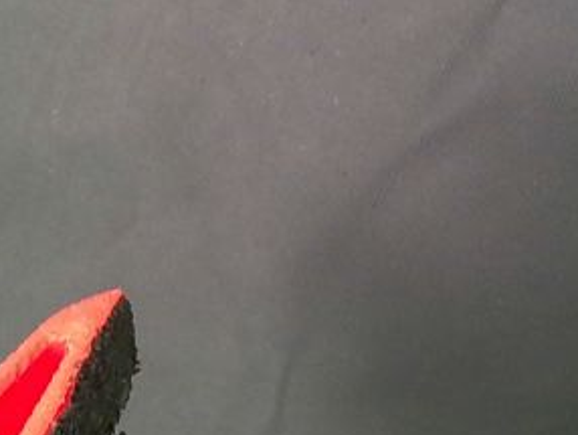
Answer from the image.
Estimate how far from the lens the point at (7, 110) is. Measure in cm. roughly 20.9 cm
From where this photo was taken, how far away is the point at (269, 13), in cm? roughly 19.0 cm
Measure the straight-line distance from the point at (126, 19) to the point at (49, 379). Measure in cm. roughly 13.2 cm
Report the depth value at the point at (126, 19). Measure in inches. roughly 7.7 in
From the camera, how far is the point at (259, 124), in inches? roughly 7.8 in
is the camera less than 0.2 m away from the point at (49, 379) yes
